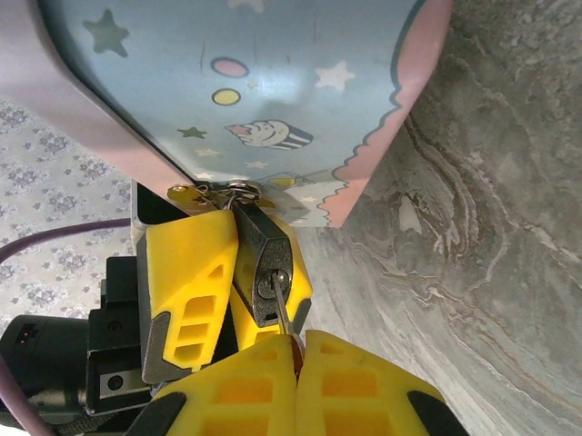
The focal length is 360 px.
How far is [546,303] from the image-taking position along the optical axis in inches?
3.74

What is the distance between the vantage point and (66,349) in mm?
195

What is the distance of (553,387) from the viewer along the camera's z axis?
0.317 feet

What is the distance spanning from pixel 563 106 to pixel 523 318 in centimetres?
6.0

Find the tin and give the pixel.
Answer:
(236,82)

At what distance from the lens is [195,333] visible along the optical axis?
128 millimetres

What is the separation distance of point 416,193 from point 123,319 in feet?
0.48

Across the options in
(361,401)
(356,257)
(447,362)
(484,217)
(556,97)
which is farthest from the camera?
(356,257)

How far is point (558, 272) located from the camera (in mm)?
90

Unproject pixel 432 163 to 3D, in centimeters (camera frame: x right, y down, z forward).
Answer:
(5.6, -2.2, 14.1)

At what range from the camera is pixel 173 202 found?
13.3 cm

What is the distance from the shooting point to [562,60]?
0.265 ft

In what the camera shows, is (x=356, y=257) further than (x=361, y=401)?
Yes

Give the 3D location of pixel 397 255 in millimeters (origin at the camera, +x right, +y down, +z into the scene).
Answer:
(56, 20, 187)

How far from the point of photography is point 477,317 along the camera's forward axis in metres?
0.13

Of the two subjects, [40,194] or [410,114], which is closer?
[410,114]
